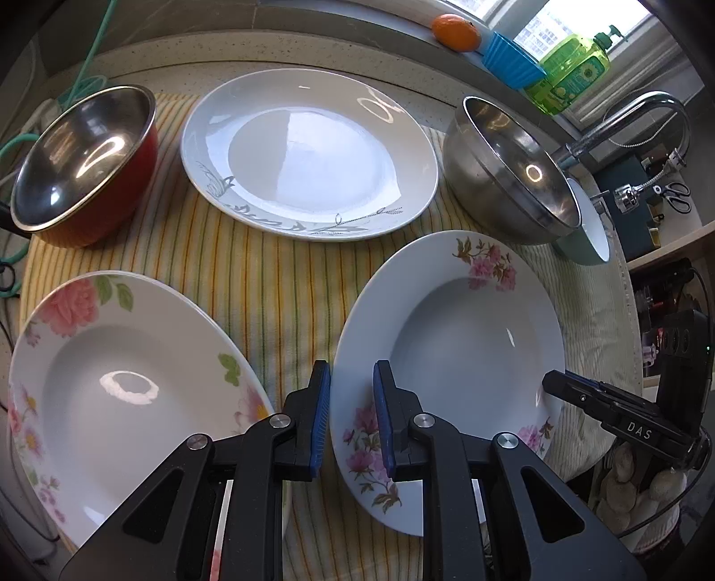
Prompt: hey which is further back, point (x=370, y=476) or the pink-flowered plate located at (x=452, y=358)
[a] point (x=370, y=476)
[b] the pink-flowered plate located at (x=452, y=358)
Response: b

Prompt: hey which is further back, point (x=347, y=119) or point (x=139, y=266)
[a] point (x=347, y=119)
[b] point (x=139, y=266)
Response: a

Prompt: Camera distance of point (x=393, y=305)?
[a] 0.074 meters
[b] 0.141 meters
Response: b

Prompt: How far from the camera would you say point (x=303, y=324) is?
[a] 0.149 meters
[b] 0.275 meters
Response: a

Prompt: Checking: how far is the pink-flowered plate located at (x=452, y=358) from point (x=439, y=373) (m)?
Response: 0.014 meters.

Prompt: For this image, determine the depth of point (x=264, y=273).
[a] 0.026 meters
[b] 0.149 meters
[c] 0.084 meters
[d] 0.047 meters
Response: b

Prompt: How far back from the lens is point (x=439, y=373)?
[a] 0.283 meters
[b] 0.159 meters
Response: b

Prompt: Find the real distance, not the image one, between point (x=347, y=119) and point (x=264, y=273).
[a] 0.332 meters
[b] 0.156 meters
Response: b

